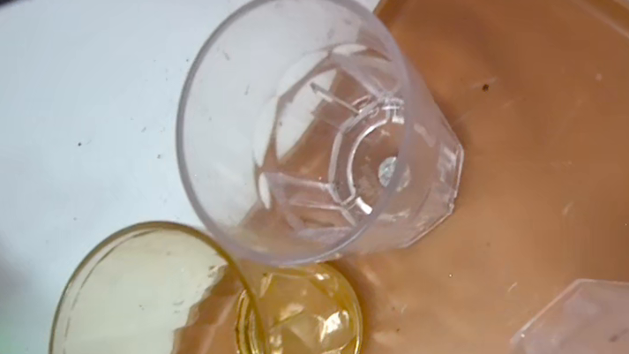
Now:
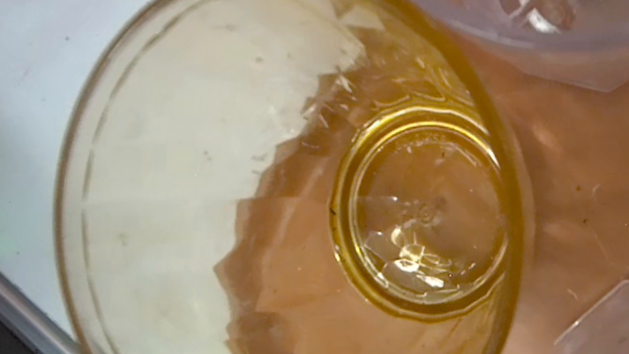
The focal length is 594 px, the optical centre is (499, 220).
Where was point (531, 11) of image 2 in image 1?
[357, 198]
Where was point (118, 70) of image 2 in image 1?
[85, 275]
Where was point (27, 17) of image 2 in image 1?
[51, 207]
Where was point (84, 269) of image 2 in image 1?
out of view
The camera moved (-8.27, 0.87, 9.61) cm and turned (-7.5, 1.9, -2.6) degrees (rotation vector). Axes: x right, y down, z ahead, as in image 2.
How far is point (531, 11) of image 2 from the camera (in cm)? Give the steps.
Match in image 1: (357, 198)
Lens distortion: small, but non-square pixels can throw off triangulation
Depth ≈ 17.3 cm
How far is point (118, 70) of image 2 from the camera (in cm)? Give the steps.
Match in image 1: (85, 275)
Lens distortion: small, but non-square pixels can throw off triangulation
Depth ≈ 10.2 cm
